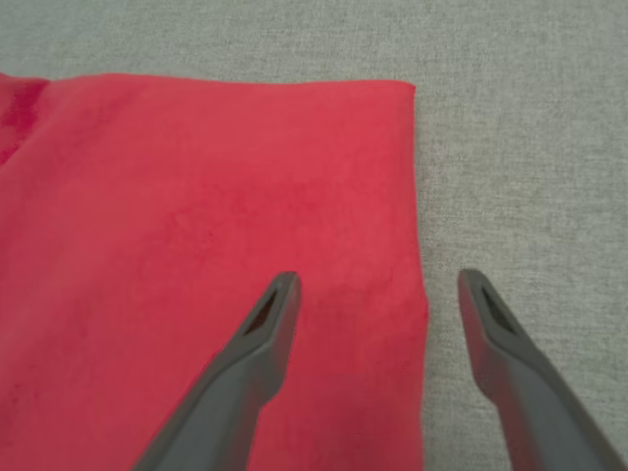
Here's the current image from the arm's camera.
[request] Estimate depth: the surface at column 192, row 114. Tell me briefly.
[reply] Close to 16.4 cm.
[request] Camera distance of the surface at column 137, row 275? Tell me briefly.
[reply] Looks like 14.5 cm.
[request] i need the depth for the surface at column 404, row 159
Tell me briefly.
[reply] 15.0 cm, roughly.
